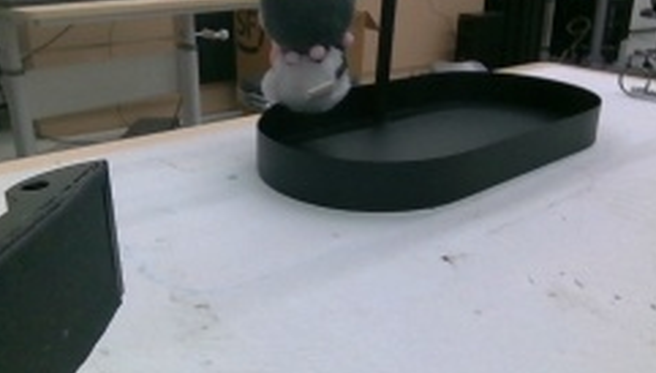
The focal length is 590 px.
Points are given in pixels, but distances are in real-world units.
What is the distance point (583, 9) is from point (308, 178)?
12.202 ft

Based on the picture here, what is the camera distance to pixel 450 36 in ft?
11.40

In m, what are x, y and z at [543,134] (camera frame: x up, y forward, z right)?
(0.034, 0.386, 0.142)

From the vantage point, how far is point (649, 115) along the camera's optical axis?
52.6 cm

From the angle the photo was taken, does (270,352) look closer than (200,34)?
Yes

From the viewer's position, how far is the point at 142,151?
1.380 feet

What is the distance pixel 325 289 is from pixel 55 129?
229.7 centimetres

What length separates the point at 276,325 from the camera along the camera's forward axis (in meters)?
0.23

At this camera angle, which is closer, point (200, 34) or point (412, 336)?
point (412, 336)

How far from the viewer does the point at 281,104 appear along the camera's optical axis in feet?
1.35

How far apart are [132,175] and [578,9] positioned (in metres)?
3.72

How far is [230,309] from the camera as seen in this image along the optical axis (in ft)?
0.80

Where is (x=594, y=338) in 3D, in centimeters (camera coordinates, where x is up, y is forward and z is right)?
(-5.8, 22.7, 10.2)

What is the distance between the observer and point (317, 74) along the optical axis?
1.284 feet

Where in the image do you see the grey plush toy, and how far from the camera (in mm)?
[308, 12], 371 mm

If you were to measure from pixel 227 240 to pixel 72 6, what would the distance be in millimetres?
1250

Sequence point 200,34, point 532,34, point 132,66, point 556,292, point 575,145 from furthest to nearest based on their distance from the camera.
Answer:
point 200,34 → point 132,66 → point 532,34 → point 575,145 → point 556,292

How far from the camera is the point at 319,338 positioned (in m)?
0.23
